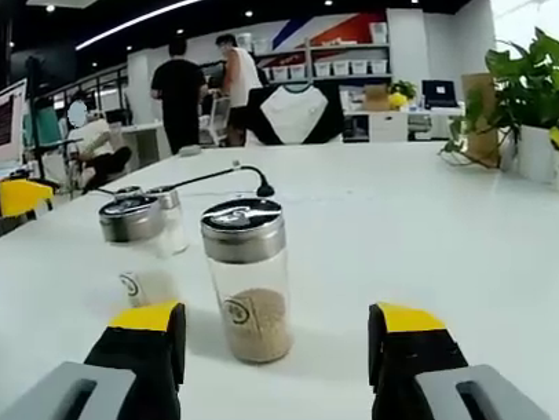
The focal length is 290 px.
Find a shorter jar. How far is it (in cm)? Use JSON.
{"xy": [244, 230], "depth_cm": 16.1}
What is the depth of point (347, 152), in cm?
94.1
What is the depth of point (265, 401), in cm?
15.5
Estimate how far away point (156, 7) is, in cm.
353.9
